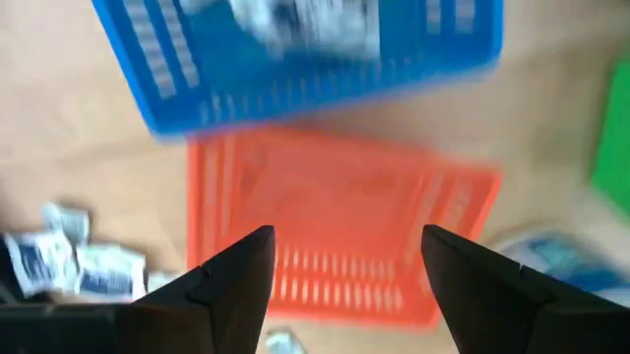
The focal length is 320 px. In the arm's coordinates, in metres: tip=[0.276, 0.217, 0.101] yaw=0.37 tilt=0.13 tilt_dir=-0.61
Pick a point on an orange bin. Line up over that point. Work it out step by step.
Orange bin: at (345, 210)
Where the gripper would land: (323, 142)
Error right in the picture ~ 0.015 m
Error up in the picture ~ -0.050 m
Picture right, in the arm's axes = (cos(yaw), sin(yaw)) = (cos(0.37), sin(0.37)) = (0.932, 0.362)
Picture up, in the arm's axes = (-sin(yaw), cos(yaw)) = (-0.362, 0.932)
Move = error right * picture right + error up * picture up = 0.015 * (0.932, 0.362) + (-0.050) * (-0.362, 0.932) = (0.032, -0.041) m
New position = tip + move = (0.276, 0.217) + (0.032, -0.041) = (0.308, 0.176) m
Distance to move = sqrt(0.032**2 + (-0.041)**2) = 0.052 m
Lined up to begin with (within 0.02 m)? 0.052 >= 0.02, so no
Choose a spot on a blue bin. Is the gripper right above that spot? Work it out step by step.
Blue bin: at (296, 25)
Where the gripper would land: (323, 142)
Error right in the picture ~ -0.015 m
Error up in the picture ~ 0.065 m
Picture right, in the arm's axes = (cos(yaw), sin(yaw)) = (cos(0.37), sin(0.37)) = (0.932, 0.362)
Picture up, in the arm's axes = (-sin(yaw), cos(yaw)) = (-0.362, 0.932)
Move = error right * picture right + error up * picture up = -0.015 * (0.932, 0.362) + 0.065 * (-0.362, 0.932) = (-0.038, 0.055) m
New position = tip + move = (0.276, 0.217) + (-0.038, 0.055) = (0.238, 0.272) m
Distance to move = sqrt((-0.038)**2 + 0.055**2) = 0.067 m
Lined up (within 0.02 m)? 0.067 >= 0.02, so no
